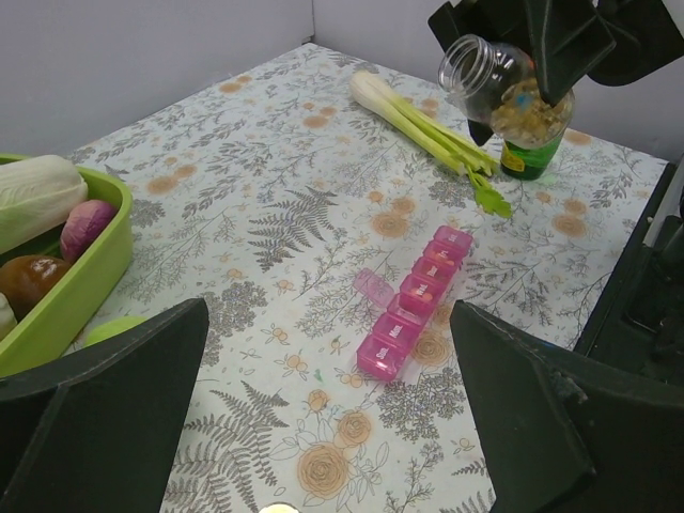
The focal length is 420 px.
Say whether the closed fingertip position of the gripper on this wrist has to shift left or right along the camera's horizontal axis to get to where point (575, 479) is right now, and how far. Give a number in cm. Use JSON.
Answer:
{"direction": "right", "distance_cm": 4.5}

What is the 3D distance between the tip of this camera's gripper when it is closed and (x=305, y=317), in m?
0.277

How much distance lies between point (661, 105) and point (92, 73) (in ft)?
2.782

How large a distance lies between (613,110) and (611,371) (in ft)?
2.389

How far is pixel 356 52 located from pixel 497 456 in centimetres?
92.6

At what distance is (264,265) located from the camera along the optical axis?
0.469 m

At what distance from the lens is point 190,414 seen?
14.01 inches

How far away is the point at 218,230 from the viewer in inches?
20.02

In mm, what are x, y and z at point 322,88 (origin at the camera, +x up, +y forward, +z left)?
(313, 760, 21)

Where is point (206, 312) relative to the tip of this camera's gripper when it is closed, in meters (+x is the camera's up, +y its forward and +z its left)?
(-0.001, 0.003, 0.045)

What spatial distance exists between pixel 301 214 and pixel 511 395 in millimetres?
444

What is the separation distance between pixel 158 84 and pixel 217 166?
24.4 cm

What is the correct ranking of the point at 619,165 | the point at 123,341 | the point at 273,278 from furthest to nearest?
1. the point at 619,165
2. the point at 273,278
3. the point at 123,341

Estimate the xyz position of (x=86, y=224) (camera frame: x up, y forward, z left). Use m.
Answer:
(0.035, 0.411, 0.245)

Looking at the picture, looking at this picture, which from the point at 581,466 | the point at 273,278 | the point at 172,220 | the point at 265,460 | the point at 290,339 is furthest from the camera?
the point at 172,220

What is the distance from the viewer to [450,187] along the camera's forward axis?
0.562 metres

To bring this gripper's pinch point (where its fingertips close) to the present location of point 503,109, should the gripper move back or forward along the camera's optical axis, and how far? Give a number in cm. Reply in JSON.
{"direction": "forward", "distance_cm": 12.5}

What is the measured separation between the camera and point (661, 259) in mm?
442

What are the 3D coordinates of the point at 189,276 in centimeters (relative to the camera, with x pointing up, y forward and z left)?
(-1.7, 46.0, 15.8)

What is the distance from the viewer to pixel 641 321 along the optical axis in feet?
1.356

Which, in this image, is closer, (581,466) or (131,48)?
(581,466)

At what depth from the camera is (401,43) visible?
81.2 centimetres

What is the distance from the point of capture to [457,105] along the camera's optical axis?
28.6 centimetres

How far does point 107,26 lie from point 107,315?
1.502 feet

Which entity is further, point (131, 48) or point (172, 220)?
point (131, 48)

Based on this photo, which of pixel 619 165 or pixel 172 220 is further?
pixel 619 165

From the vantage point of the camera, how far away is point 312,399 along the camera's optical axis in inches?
14.35
